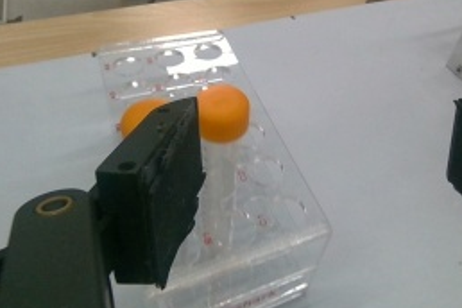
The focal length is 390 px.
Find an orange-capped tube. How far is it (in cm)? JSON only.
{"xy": [224, 138], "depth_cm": 14.2}
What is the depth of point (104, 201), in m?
0.07
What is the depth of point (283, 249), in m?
0.16
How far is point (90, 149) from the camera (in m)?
0.27
